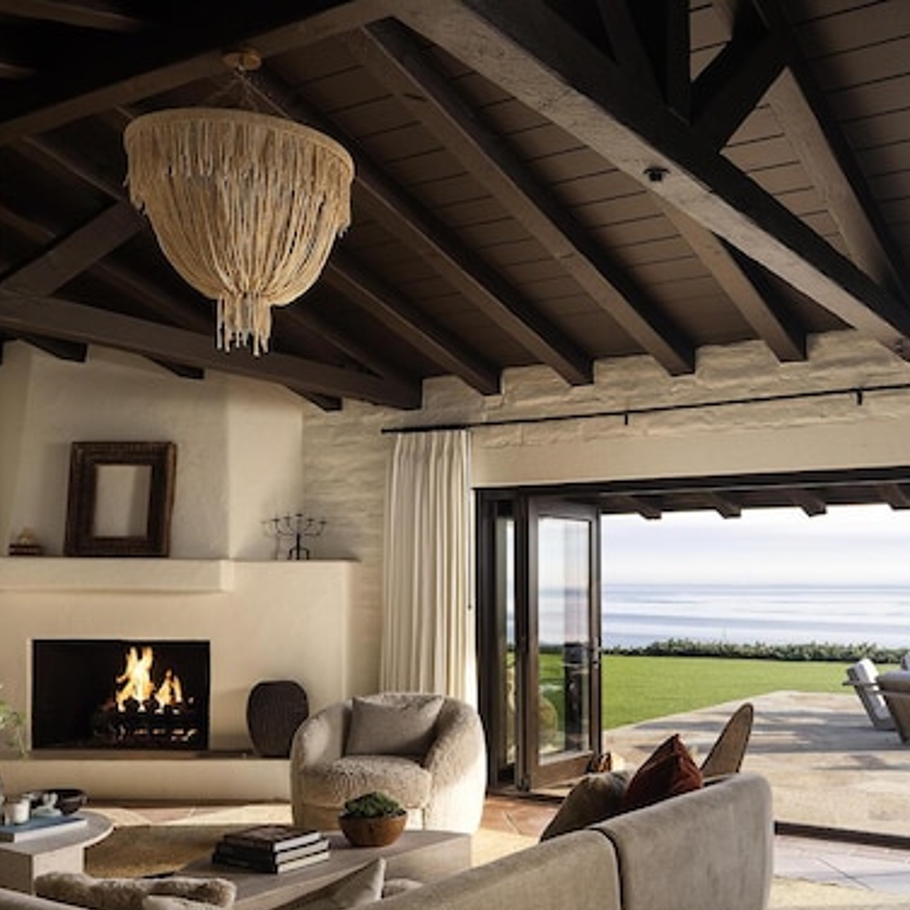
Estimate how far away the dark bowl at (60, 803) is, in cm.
497.7
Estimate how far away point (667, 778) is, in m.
3.40
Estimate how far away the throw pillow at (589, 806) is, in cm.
345.5
